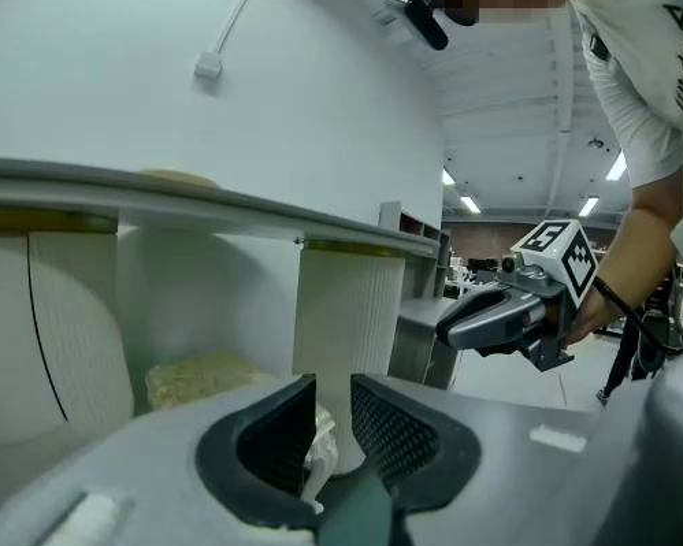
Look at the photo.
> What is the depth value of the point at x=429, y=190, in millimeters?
1686 millimeters from the camera.
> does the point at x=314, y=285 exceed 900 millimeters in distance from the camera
No
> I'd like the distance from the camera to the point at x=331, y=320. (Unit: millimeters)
The camera is 472 millimeters from the point at x=331, y=320.
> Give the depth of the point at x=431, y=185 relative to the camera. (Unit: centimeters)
Depth: 172.1 centimeters.
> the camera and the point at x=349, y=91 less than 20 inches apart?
No
